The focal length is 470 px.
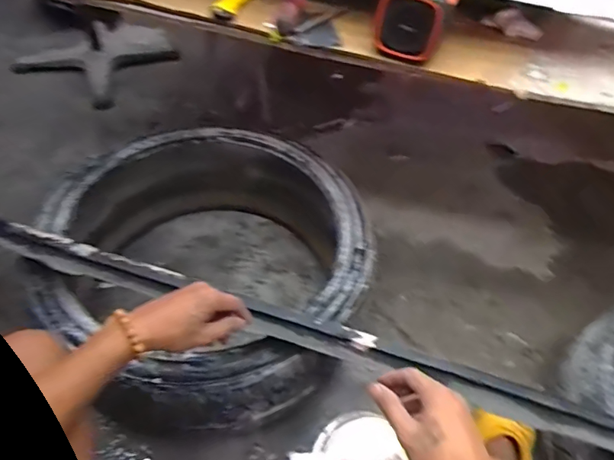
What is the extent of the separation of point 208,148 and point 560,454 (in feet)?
2.944

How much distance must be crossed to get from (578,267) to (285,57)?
1.042 metres

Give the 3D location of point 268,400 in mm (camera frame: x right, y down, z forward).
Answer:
(-61, 269, 737)

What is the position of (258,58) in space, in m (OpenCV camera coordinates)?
(-0.157, -0.561, 1.520)

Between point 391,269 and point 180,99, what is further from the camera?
point 180,99

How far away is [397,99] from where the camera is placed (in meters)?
1.537

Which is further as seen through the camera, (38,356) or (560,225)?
(560,225)

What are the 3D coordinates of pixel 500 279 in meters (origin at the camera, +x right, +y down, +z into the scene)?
(0.465, 0.120, 1.120)

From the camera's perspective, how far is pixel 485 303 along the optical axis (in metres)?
1.110

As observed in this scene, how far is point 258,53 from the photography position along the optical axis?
1.512m

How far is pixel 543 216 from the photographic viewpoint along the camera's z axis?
4.187 feet

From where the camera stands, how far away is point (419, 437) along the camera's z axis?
401 mm

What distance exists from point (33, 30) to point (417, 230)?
4.694 feet

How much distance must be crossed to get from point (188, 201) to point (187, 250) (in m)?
0.122

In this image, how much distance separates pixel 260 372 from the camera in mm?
692

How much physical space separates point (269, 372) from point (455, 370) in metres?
0.280

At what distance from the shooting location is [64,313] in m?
0.730

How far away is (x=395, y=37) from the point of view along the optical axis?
68.6 centimetres

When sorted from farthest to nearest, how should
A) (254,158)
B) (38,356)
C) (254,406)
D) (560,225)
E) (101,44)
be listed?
(101,44) > (560,225) > (254,158) > (254,406) > (38,356)

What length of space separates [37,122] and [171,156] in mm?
531

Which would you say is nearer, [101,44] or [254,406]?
[254,406]

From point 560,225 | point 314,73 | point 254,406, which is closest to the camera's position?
point 254,406

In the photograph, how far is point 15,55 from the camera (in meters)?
1.521
